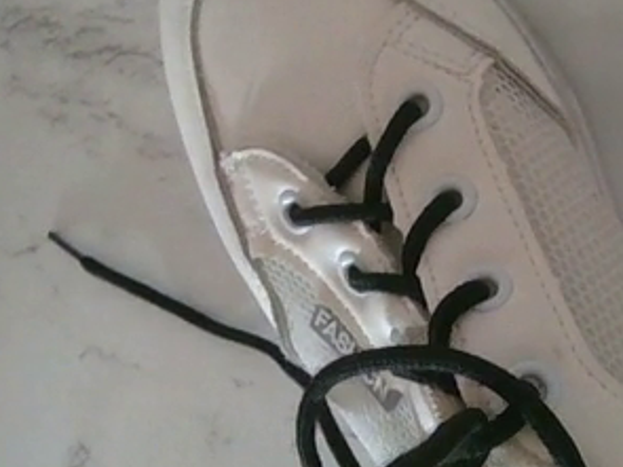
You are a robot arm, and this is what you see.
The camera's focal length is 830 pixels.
In the real scene, pixel [560, 299] and the shoe @ [594, 237] are separated by two centimetres, point to point.
The range from the camera to the shoe @ [594, 237] is fifteen centimetres.
The estimated depth of pixel [43, 309] from the camera is twenty-eight centimetres.
The nearer to the camera, of pixel [531, 174] and pixel [265, 115], is pixel [531, 174].
The camera is separated from pixel [560, 299] by fourteen centimetres.
The camera sees pixel [153, 167] at a depth of twenty-five centimetres.
